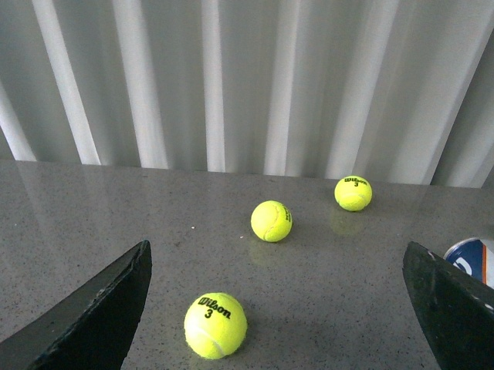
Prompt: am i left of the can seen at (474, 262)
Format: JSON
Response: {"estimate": true}

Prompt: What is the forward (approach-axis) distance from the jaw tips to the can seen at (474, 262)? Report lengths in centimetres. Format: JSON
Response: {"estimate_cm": 17.9}

